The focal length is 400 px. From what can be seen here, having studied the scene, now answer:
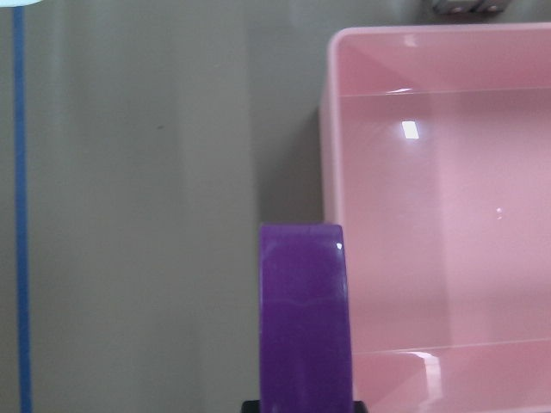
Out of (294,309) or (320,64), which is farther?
(320,64)

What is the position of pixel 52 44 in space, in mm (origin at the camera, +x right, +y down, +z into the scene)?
(-198, -146, 353)

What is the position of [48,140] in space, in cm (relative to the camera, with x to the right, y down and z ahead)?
(-19.8, -6.0, 34.8)

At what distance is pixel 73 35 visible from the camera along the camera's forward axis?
1.160 feet

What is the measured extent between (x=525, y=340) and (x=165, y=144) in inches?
14.04

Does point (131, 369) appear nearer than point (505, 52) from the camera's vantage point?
No

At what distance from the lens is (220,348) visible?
34.2 centimetres

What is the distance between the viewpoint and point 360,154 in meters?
0.352

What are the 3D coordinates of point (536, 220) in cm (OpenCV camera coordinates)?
(23.0, 1.0, 35.2)

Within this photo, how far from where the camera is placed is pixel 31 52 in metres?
0.352

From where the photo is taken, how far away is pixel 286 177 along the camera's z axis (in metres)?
0.351

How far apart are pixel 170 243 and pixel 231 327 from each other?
89mm

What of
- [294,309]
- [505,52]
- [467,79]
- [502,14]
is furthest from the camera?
[502,14]

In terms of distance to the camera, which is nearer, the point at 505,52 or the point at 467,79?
the point at 505,52

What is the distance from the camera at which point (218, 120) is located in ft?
1.157

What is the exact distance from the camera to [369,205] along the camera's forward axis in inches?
13.75

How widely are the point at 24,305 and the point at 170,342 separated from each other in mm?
128

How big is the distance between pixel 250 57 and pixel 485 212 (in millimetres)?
249

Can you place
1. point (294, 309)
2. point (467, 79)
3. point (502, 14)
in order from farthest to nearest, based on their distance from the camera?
point (502, 14)
point (467, 79)
point (294, 309)

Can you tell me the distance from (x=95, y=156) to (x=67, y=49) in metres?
0.099

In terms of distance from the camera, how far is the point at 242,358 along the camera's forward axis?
0.342m

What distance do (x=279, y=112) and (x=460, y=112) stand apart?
0.161 metres

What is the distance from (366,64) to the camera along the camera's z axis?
0.974 feet
